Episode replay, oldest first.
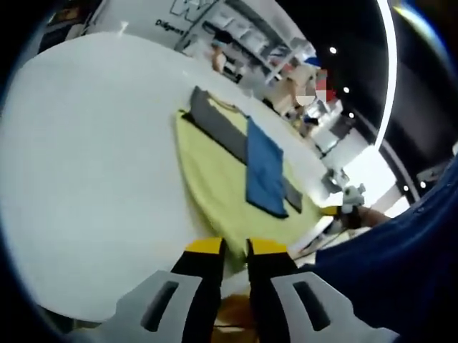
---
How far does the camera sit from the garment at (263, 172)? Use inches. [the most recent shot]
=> 12.0
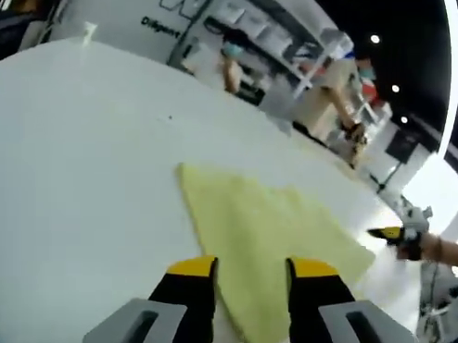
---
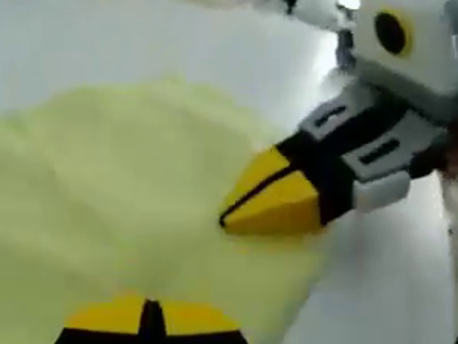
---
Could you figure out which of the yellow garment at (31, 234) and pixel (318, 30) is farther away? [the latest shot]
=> pixel (318, 30)
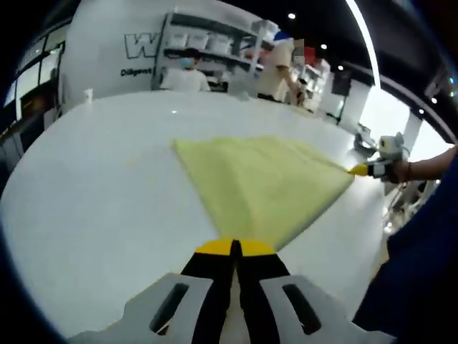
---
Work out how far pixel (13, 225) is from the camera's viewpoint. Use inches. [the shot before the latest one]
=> 5.0
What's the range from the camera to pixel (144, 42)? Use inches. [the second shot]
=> 74.3
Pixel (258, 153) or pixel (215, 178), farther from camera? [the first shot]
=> pixel (258, 153)
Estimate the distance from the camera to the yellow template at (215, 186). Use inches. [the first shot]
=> 7.4
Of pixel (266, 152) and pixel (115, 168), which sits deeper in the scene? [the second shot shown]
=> pixel (266, 152)
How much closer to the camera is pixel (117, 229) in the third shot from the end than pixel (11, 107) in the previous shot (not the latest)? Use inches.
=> 2.5
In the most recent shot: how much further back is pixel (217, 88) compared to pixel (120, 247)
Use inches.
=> 80.7
